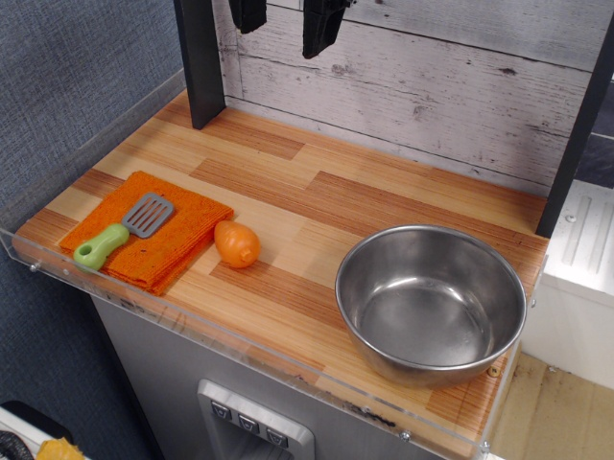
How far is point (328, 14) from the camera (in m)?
0.36
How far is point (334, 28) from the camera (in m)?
0.38
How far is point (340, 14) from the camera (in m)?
0.37
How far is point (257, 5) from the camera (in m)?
0.40
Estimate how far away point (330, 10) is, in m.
0.36
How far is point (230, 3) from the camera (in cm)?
39.1
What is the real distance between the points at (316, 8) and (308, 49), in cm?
3.0
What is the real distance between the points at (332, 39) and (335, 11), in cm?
2.7
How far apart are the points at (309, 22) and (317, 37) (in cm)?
1.0
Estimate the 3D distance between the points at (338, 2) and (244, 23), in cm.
7.8
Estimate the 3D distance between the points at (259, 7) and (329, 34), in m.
0.06
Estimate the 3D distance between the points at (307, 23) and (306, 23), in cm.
0.1
